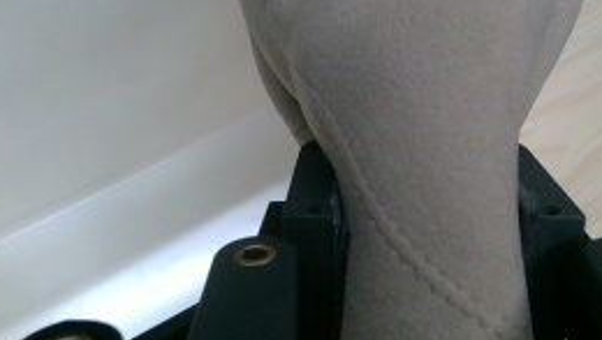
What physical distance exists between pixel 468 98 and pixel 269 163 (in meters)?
0.231

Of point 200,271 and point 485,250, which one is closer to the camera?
point 485,250

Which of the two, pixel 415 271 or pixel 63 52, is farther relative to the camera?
pixel 63 52

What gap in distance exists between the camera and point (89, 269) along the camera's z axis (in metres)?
0.281

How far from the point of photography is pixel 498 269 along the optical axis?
75 millimetres

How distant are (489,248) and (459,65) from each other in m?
0.031

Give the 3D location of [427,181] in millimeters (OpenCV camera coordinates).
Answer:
(21, 2, 80)

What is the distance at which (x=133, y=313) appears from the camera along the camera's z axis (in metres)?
0.271

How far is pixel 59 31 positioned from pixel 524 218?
7.97 inches

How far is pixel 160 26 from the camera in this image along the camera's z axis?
23.8 centimetres

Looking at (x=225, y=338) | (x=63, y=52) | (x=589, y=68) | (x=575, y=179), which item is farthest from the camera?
(x=589, y=68)

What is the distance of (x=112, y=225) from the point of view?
29.1 centimetres

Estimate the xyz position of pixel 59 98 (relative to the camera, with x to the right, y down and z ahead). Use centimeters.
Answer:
(-10.8, -3.3, 24.1)

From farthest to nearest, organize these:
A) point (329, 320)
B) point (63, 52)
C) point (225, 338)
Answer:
point (63, 52) → point (329, 320) → point (225, 338)

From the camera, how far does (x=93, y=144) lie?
27.3 cm

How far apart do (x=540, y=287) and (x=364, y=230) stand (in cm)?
3.0

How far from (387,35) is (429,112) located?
0.049 ft

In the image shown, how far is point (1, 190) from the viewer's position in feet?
0.873

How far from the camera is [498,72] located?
0.082m

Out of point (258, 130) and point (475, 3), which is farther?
point (258, 130)

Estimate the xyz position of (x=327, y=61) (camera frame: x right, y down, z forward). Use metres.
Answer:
(0.005, -0.019, 0.086)

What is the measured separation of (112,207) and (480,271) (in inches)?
10.04

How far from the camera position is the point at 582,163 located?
309 millimetres
